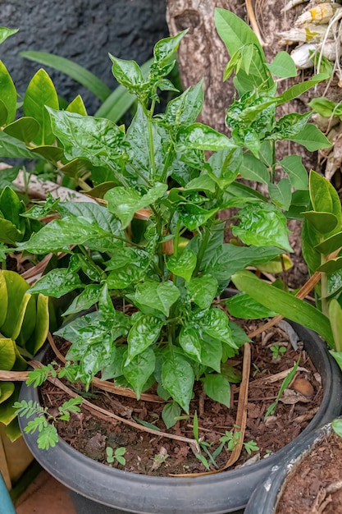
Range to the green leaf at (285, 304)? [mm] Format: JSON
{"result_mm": 1044}
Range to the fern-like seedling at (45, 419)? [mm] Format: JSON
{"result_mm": 1026}
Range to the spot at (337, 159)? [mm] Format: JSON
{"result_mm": 1210}
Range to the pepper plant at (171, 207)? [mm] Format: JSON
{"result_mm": 942}
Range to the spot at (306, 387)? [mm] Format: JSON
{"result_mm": 1132}
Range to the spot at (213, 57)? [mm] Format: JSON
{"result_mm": 1386}
